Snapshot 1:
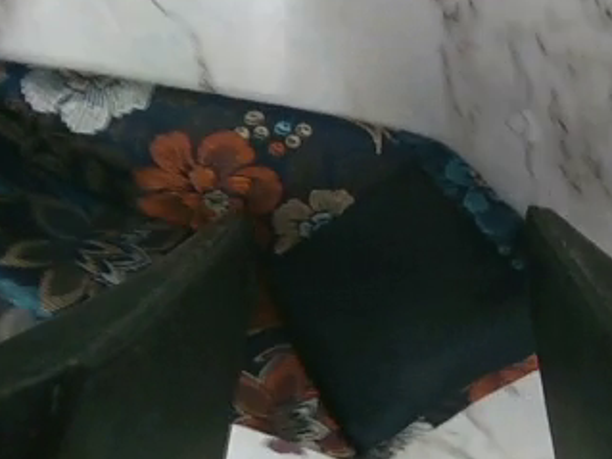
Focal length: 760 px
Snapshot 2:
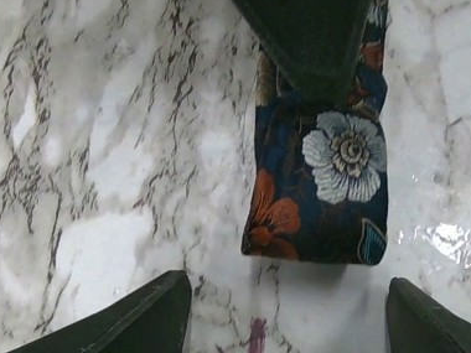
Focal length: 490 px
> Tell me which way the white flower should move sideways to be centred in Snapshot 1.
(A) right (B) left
A
